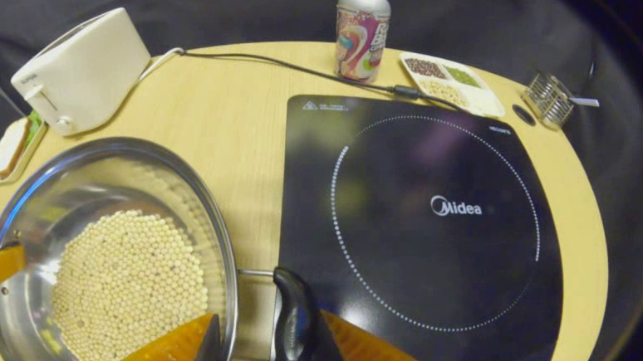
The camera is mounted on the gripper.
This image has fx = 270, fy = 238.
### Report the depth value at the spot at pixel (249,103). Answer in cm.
Approximately 31.8 cm.

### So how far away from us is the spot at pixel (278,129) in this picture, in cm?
29.1 cm.

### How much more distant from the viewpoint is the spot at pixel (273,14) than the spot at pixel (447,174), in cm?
I'd say 24.6 cm.

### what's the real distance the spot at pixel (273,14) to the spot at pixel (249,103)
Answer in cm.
My estimate is 32.5 cm.

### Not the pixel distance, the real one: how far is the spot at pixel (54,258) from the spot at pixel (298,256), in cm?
I'd say 23.8 cm.

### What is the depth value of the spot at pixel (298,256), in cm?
Roughly 16.9 cm from the viewpoint.

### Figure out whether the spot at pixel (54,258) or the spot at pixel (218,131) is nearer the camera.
The spot at pixel (54,258) is the nearer one.

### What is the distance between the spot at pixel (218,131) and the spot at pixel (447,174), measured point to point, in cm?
I get 24.2 cm.

